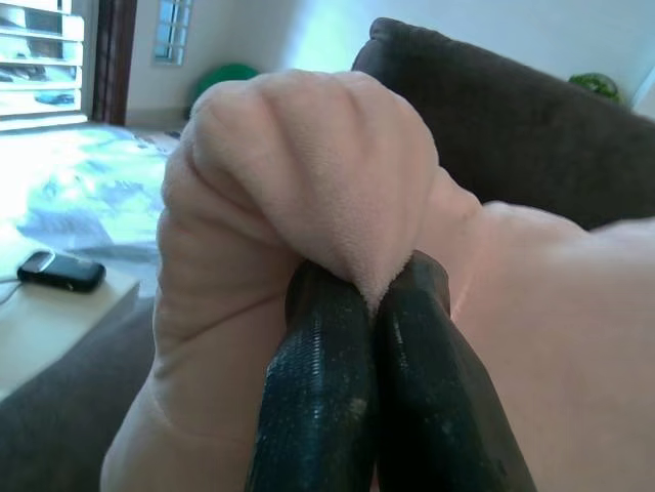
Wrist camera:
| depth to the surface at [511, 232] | 129 millimeters. |
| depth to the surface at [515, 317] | 107 millimeters. |
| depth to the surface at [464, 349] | 62 millimeters. |
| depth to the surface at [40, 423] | 299 millimeters. |
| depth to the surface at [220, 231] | 95 millimeters. |
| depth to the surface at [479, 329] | 106 millimeters. |
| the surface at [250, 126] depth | 82 millimeters. |
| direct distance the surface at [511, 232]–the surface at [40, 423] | 346 millimeters. |
